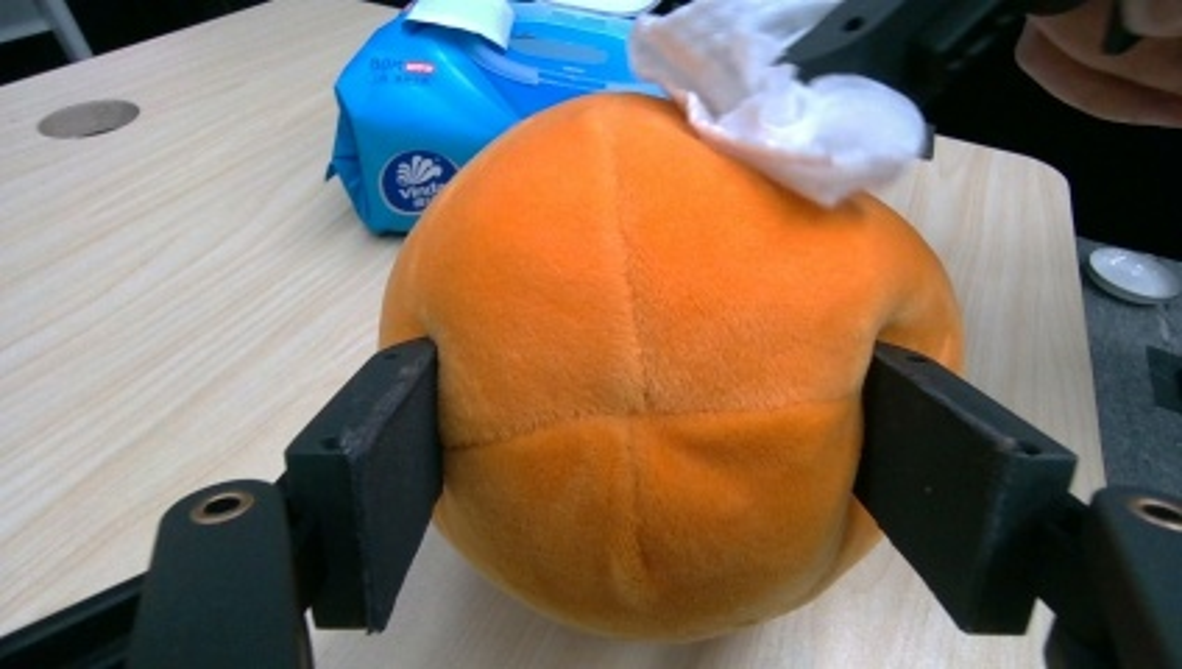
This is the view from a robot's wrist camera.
Suppose a sound pulse were emitted from the camera. Which would it hit sooner, the orange plush or the blue wipes pack?
The orange plush.
Would sliding the blue wipes pack leftward in the image start closing the horizontal gap to the orange plush?
No.
If the blue wipes pack and the wipe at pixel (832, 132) were both pushed rightward across the camera's view, which of the wipe or the blue wipes pack would be in the lead?
The wipe.
If a robot misplaced the wipe onto the orange plush's location, which direction in the image fixes it, left or right?
Right.
Which of the blue wipes pack or the wipe could the wrist camera touch with a longer straight move?
The blue wipes pack.
